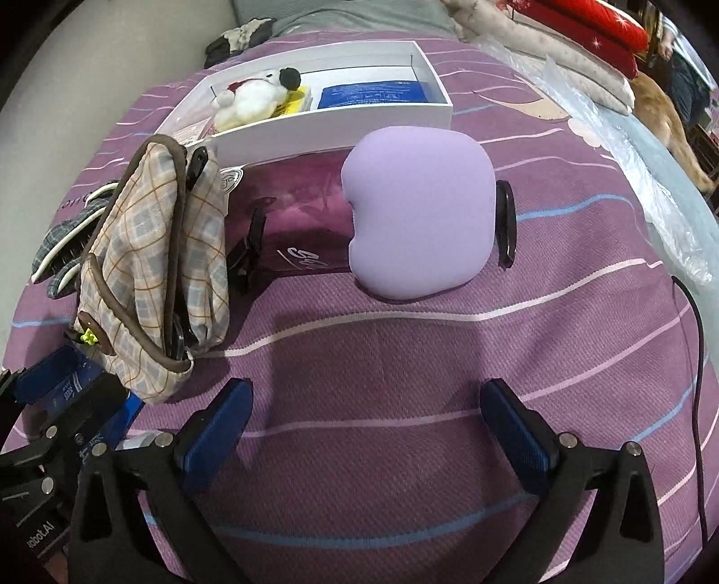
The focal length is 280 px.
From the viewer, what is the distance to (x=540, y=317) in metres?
0.10

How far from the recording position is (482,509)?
7.1 centimetres

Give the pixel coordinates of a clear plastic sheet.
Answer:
(650,191)

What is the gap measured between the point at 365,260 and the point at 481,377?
6.0cm

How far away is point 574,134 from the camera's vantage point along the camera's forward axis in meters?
0.16

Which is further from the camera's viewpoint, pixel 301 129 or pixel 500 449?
pixel 301 129

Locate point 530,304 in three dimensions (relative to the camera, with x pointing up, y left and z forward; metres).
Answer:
(-0.001, -0.071, 0.104)

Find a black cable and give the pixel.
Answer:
(700, 359)

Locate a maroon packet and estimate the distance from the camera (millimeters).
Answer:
[296,210], 96 millimeters

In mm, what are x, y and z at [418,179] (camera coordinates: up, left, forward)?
(39, -17, 82)

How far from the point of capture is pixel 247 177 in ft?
0.32

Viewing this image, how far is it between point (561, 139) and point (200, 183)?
0.803ft

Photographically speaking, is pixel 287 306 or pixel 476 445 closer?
pixel 476 445

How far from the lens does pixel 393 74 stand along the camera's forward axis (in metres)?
0.23

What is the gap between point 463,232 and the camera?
0.09 meters

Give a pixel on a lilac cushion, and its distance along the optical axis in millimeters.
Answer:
(417, 210), 86 millimeters

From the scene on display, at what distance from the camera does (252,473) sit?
0.09 metres

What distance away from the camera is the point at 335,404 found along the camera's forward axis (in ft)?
0.31

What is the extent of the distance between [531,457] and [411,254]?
3.02 inches

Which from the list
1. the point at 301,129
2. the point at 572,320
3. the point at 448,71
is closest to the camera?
the point at 572,320

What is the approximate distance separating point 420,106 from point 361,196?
0.10 m
